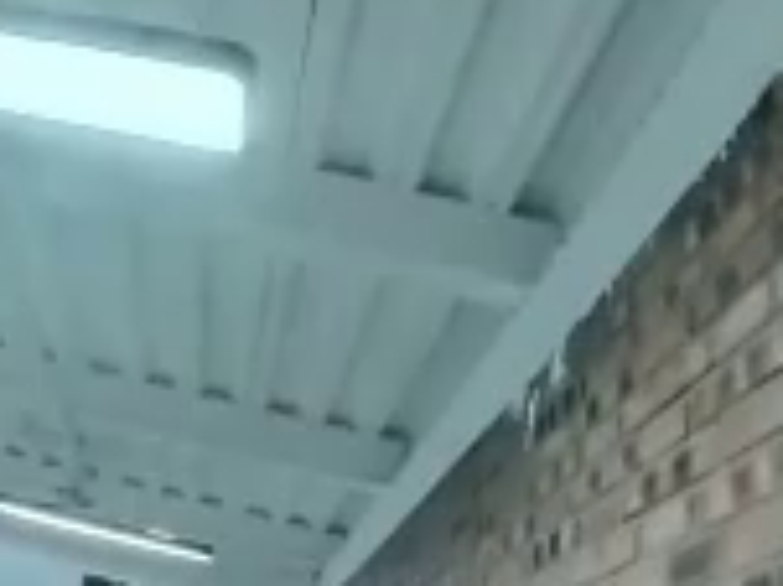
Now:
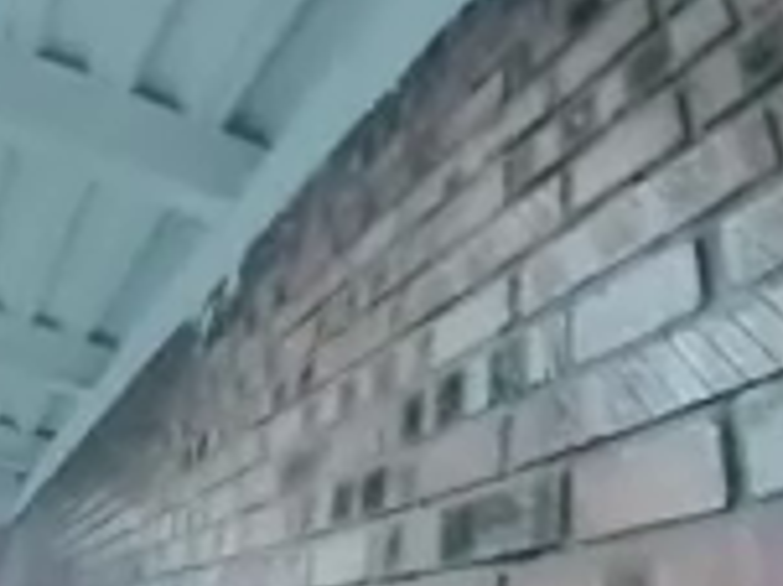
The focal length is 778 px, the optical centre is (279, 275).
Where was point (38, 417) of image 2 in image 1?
[332, 515]
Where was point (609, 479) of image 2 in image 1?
out of view
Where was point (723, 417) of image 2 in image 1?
out of view
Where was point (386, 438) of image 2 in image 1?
out of view
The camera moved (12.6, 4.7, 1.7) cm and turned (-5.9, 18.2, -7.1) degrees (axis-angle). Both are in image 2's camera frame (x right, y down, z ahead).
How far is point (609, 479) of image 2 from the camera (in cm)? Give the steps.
Match in image 1: out of view, so can't triangulate
Depth ≈ 45.1 cm
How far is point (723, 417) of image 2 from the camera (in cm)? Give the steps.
Match in image 1: out of view, so can't triangulate
Depth ≈ 38.9 cm
